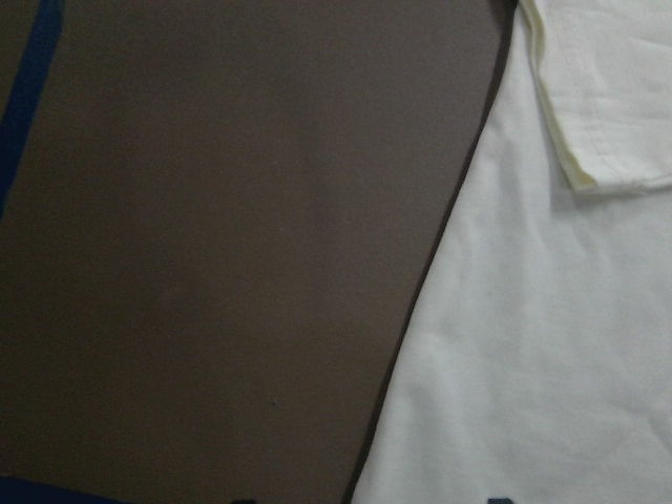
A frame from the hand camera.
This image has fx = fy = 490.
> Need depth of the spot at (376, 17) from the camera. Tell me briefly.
Close to 18.3 centimeters.
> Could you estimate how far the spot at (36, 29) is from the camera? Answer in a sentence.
That's 17.2 centimeters.
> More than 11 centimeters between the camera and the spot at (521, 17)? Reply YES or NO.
YES.
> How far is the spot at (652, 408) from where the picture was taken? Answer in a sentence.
The spot at (652, 408) sits about 18.2 centimeters away.
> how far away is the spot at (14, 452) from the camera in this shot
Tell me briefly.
Somewhere near 16.2 centimeters.
